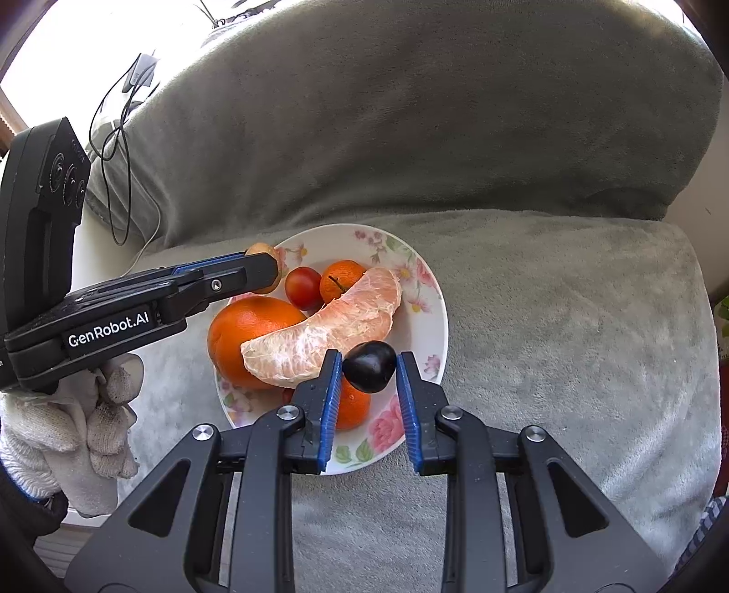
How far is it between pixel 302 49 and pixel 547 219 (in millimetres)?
225

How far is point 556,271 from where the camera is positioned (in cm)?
17.2

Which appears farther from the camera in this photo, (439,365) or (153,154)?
(153,154)

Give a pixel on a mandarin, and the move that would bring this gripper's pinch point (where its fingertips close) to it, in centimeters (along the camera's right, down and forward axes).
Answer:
(339, 278), offset (-1.9, -4.3, 5.5)

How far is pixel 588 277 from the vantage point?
0.16 meters

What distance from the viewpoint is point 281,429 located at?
0.223ft

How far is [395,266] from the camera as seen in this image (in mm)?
192

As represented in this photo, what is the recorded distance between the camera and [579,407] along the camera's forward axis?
128 millimetres

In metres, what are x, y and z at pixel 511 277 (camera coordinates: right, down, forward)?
(0.105, -0.008, 0.183)

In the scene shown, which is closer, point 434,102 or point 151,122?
point 434,102

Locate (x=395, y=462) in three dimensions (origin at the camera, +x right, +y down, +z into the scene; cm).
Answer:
(1.9, 11.2, 15.4)

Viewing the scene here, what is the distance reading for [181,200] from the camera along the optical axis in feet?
0.94

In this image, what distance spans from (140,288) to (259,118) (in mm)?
177

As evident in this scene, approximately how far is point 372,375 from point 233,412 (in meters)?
0.13

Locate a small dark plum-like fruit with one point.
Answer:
(369, 366)

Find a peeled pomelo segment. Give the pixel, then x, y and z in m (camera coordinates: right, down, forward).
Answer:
(328, 332), at (-0.020, 0.024, 0.146)

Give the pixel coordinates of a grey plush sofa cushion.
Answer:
(569, 319)

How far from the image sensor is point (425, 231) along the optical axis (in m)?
0.22

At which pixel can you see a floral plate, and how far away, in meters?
(423,273), 0.174 meters

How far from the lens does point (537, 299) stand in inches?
6.67

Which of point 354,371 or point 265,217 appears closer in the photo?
point 354,371

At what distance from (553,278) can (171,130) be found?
35.6cm

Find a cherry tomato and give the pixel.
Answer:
(302, 287)
